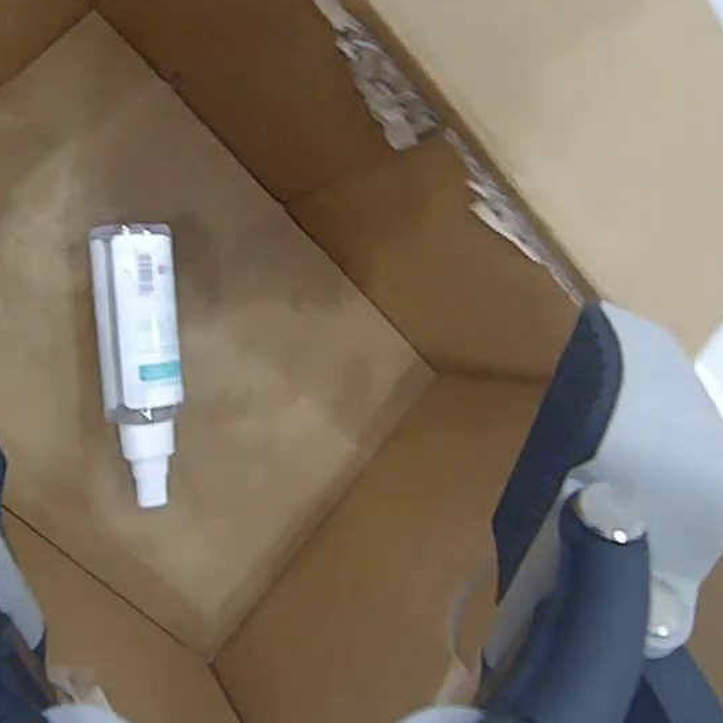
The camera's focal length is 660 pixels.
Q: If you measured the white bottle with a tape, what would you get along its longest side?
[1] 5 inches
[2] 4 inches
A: [1] 5 inches
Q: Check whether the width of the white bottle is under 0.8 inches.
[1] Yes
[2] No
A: [2] No
